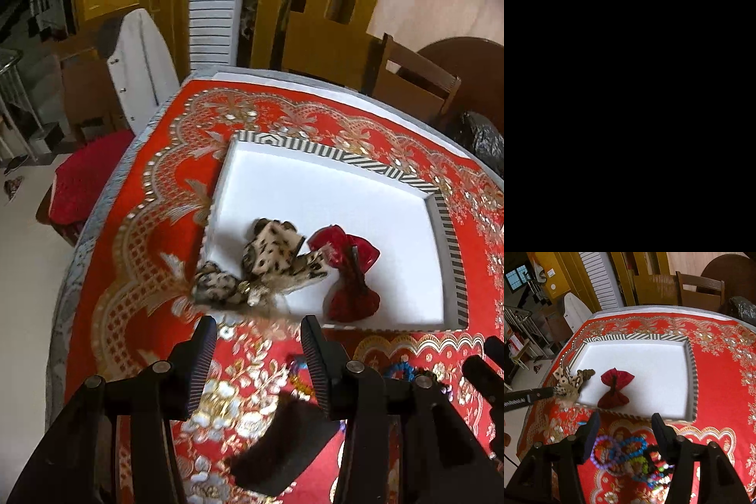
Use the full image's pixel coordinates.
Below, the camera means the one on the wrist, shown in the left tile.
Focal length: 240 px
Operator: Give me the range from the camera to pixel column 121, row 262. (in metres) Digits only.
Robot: 0.234
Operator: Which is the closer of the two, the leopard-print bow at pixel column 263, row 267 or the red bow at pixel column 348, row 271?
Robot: leopard-print bow
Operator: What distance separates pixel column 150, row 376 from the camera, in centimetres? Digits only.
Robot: 6.9
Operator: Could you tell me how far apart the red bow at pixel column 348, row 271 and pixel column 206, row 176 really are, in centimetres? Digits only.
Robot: 20.6
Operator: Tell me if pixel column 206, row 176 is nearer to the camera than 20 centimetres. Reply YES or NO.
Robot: NO.
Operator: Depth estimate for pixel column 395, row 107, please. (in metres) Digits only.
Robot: 0.695
